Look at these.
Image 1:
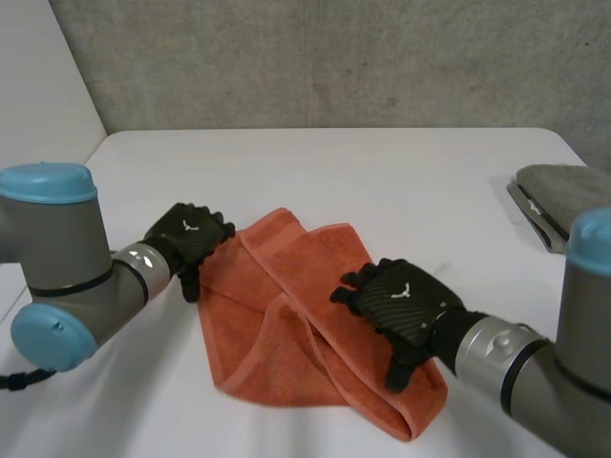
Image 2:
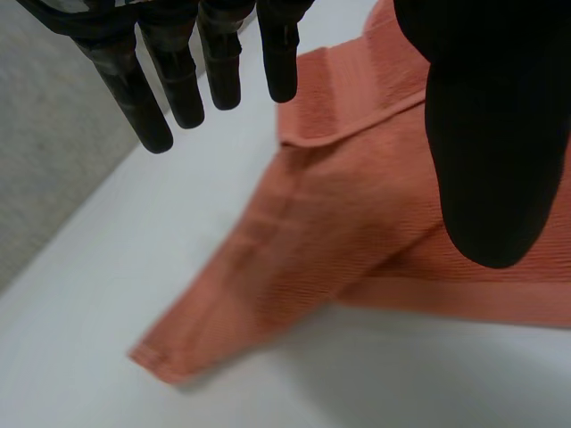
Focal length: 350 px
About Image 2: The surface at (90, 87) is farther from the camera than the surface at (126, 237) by 17.6 centimetres.
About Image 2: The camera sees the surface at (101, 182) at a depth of 58.3 centimetres.
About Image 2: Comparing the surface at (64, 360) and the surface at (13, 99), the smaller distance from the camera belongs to the surface at (64, 360).
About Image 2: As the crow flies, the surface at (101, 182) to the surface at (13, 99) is 16.1 centimetres.
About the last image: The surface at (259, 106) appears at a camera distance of 38.7 centimetres.
